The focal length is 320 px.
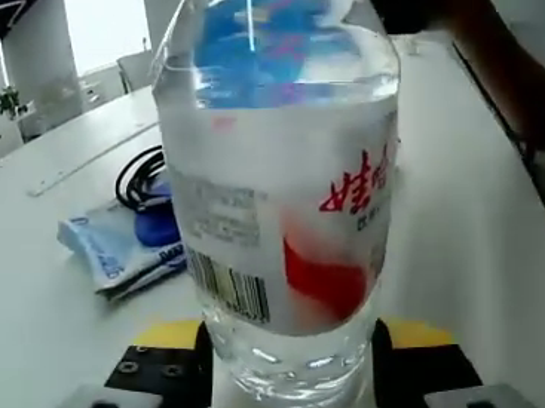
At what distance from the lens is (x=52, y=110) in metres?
2.23

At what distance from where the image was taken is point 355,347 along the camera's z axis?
88mm

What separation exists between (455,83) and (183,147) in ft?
2.00

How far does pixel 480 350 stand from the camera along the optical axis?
11.0 cm

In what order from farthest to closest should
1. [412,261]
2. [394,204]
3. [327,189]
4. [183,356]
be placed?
[394,204]
[412,261]
[183,356]
[327,189]

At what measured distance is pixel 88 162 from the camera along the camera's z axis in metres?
0.44

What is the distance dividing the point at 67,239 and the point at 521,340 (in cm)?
30.4

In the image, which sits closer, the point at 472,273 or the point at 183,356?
the point at 183,356

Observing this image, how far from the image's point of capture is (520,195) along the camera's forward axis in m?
0.19

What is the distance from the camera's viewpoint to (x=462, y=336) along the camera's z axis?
120mm

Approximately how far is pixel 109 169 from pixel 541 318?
0.47m

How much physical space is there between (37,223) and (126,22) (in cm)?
374.6

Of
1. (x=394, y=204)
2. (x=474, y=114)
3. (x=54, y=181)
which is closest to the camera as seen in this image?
(x=394, y=204)

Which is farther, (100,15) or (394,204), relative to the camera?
(100,15)

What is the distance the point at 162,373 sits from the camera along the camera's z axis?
0.245 feet

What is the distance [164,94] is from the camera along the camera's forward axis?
6.1 cm

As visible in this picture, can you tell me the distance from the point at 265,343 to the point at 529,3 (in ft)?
8.37

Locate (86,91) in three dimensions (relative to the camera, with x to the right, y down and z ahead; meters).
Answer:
(-1.883, -1.061, 2.600)

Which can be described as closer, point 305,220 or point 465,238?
point 305,220

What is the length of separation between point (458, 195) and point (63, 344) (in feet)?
0.98

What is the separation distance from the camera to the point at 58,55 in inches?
145.31

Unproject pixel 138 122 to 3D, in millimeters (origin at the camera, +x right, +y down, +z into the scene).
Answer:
(-282, -163, 600)

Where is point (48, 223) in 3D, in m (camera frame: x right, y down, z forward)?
(-0.253, 0.028, 0.289)
